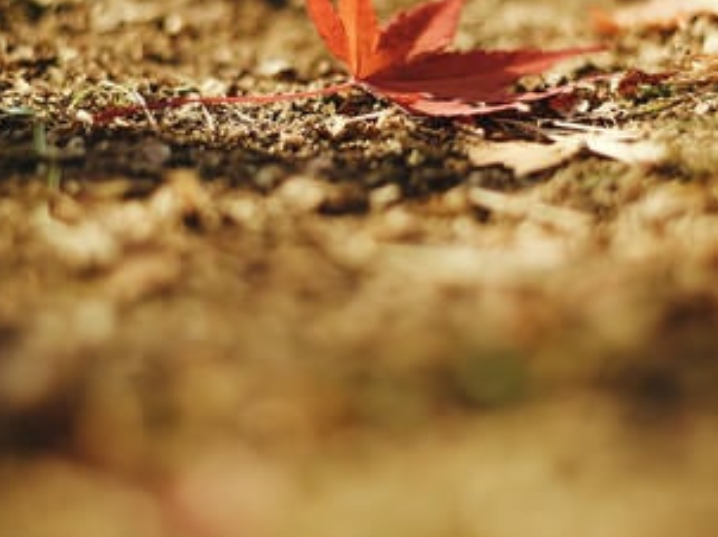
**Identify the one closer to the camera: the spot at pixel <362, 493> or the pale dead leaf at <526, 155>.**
spot at pixel <362, 493>

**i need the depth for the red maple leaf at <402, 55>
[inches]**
8.3

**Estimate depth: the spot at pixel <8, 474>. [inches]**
5.4

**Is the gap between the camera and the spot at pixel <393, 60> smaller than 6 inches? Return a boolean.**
False

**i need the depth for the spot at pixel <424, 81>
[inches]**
8.2

